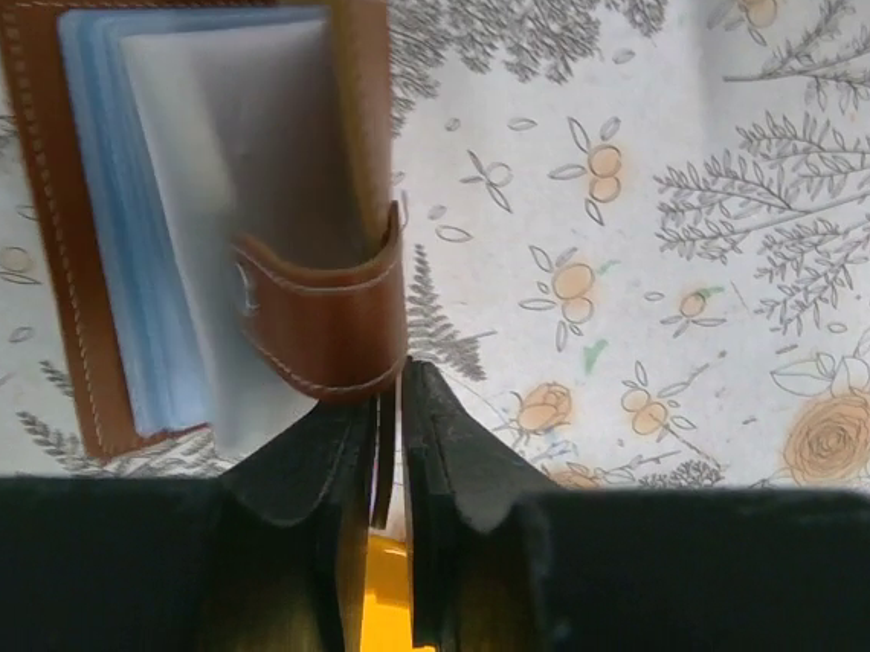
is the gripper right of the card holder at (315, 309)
Yes.
